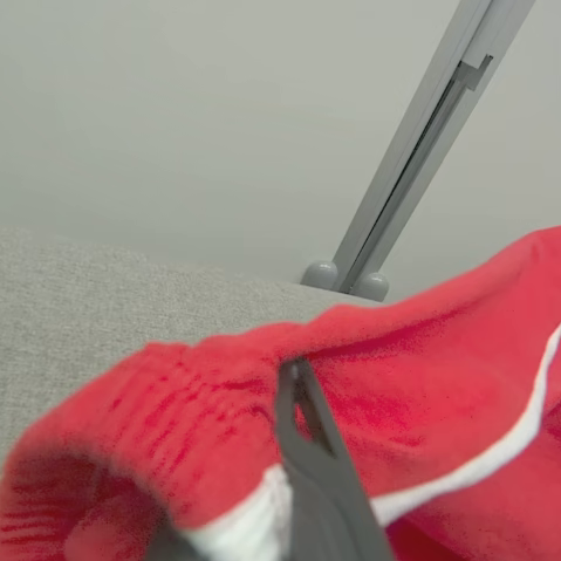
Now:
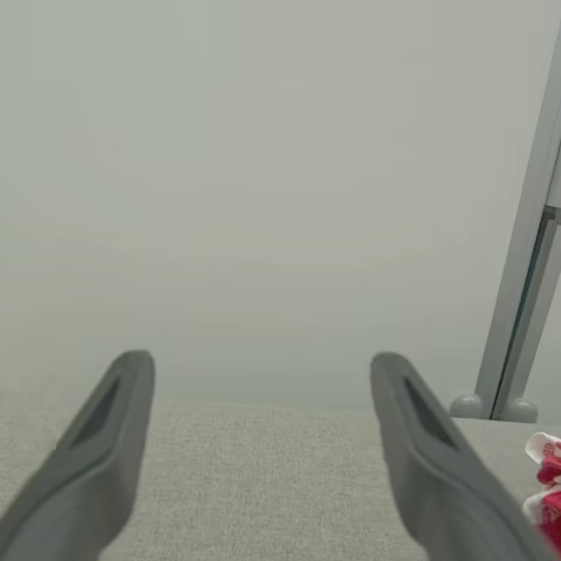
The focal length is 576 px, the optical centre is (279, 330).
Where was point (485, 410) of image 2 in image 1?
[338, 280]
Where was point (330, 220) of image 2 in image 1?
[211, 13]
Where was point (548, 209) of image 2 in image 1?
[462, 67]
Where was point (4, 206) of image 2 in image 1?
out of view
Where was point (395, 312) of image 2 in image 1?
[267, 153]
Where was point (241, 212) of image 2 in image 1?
out of view
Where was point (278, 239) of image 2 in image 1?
[137, 21]
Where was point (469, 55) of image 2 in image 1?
out of view
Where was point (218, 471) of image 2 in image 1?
[27, 339]
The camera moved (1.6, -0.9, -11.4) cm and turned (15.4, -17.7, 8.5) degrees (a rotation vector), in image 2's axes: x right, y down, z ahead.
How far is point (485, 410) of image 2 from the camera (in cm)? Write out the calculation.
Same point in image 1: (338, 280)
Lens distortion: small
With the camera's turn undone = (338, 280) rotated by (-15.4, 17.7, -8.5) degrees = (535, 416)
Parallax in x = 535 - 485 = 50 px
Pixels from centre = 535 - 279 = 256 px
Depth = (focal length * move right - pixels from centre * move ahead) / parallax = (576 * 1.6 - 256 * (-11.4)) / 50 = (921.6 - (-2918.4)) / 50 = 3840 / 50 = 76.8 cm
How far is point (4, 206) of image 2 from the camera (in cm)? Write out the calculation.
Same point in image 1: out of view, so can't triangulate
Depth ≈ 69.5 cm
